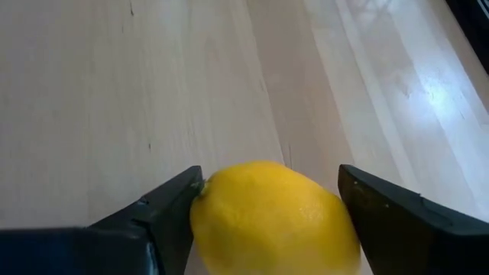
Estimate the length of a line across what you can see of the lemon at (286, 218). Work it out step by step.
Physical size ≈ 5.6 cm
Endpoints: (190, 218), (348, 218)
Apparent size = 348 − 190 = 158 px
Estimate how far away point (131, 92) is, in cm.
12.2
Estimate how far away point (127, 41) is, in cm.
13.1
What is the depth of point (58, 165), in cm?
10.1
